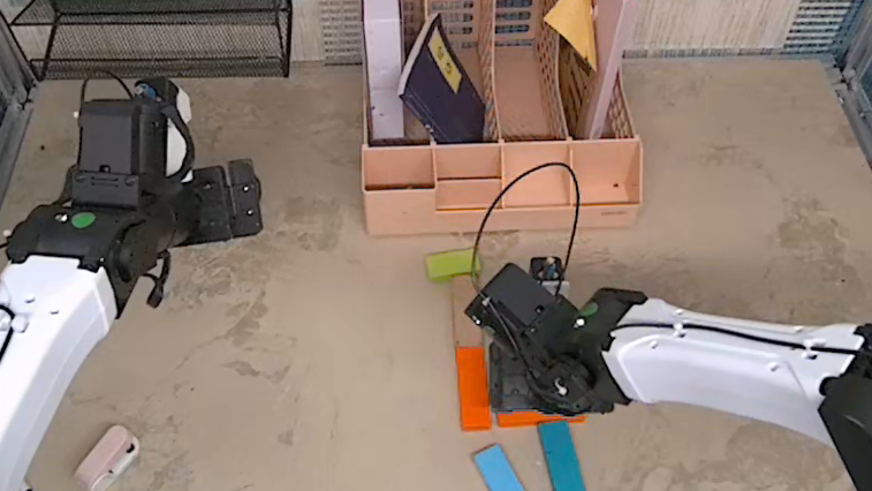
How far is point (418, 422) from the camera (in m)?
0.90
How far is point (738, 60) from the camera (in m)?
1.28
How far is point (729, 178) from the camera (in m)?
1.11
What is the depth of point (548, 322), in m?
0.73
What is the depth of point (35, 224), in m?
0.58
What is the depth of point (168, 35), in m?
1.21
